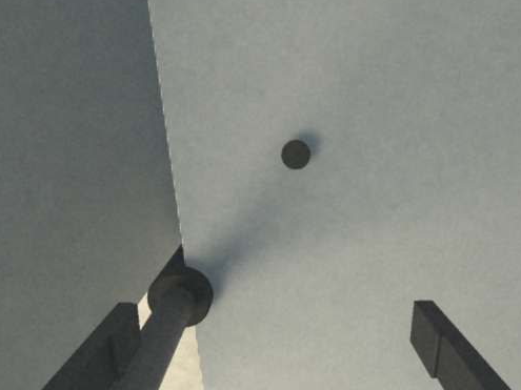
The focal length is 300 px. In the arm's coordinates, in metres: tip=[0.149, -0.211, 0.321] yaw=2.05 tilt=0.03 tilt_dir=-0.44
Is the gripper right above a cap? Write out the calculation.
Cap: pixel (296, 155)
Where the gripper would land: (282, 162)
Offset right in the image ≈ 0.018 m
Offset up in the image ≈ 0.012 m
Image right, in the arm's axes = (cos(yaw), sin(yaw)) = (cos(2.05), sin(2.05)) = (-0.461, 0.887)
Image up, in the arm's axes = (-sin(yaw), cos(yaw)) = (-0.887, -0.461)
Move = offset right × image right + offset up × image up = 0.018 × (-0.461, 0.887) + 0.012 × (-0.887, -0.461) = (-0.019, 0.010) m
Goal = tip + move = (0.149, -0.211) + (-0.019, 0.010) = (0.130, -0.201) m
Length of the move = √((-0.019)² + 0.010²) = 0.021 m
Lined up (within 0.02 m)? 0.021 ≥ 0.02, so no
